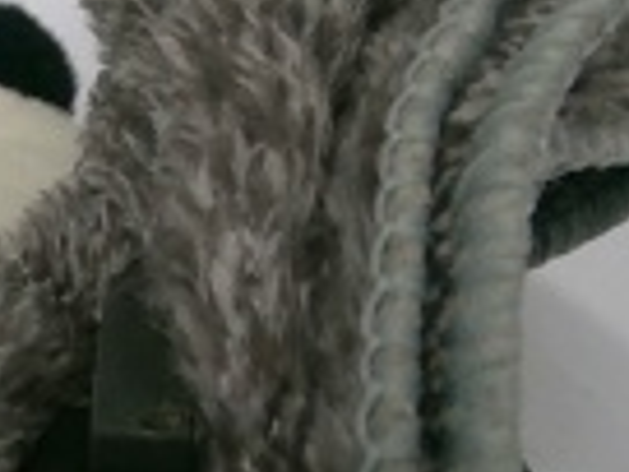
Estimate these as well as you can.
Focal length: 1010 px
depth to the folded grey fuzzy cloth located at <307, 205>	3.2 inches
